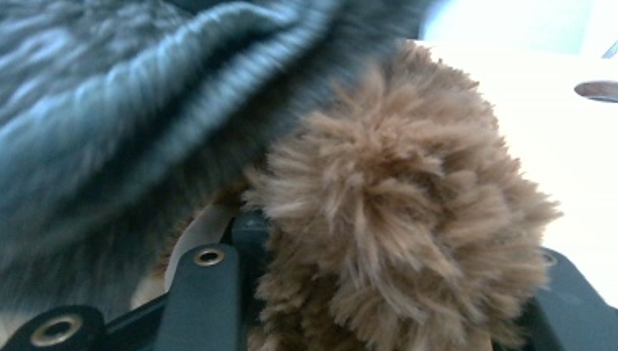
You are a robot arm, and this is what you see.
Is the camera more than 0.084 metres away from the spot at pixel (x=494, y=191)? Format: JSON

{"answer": false}

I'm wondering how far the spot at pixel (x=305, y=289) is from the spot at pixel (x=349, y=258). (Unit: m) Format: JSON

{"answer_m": 0.013}

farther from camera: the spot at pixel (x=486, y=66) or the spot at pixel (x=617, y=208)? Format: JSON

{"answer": "spot at pixel (x=486, y=66)"}

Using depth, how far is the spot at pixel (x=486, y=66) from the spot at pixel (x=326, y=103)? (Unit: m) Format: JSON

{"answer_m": 0.382}

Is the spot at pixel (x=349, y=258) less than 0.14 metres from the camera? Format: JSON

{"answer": true}

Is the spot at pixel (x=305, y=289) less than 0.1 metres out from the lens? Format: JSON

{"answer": true}

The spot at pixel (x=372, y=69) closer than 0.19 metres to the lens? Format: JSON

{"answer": true}

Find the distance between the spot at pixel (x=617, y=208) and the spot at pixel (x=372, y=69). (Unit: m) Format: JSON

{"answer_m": 0.199}

